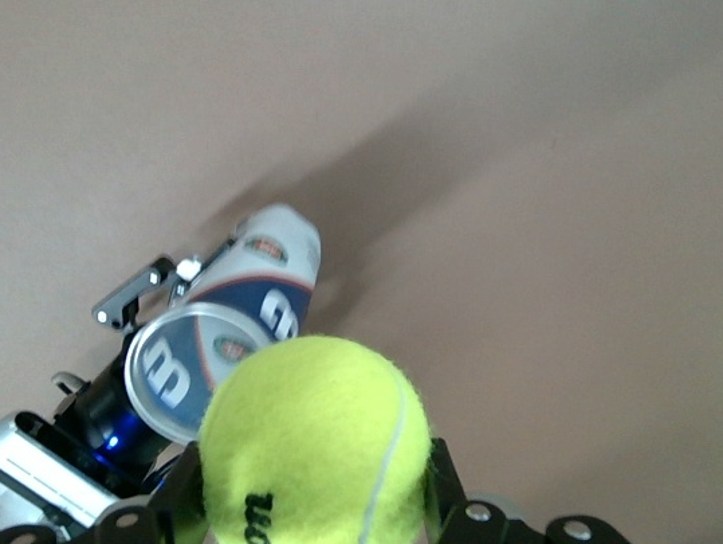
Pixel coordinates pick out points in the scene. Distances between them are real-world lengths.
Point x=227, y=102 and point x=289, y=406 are 322 millimetres apart.
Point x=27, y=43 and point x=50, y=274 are 190 millimetres apart.
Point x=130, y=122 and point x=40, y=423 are 230 millimetres apart.
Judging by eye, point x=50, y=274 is 452 millimetres from the camera.
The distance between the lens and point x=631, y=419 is 519 millimetres.
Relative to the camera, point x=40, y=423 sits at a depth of 297 millimetres.
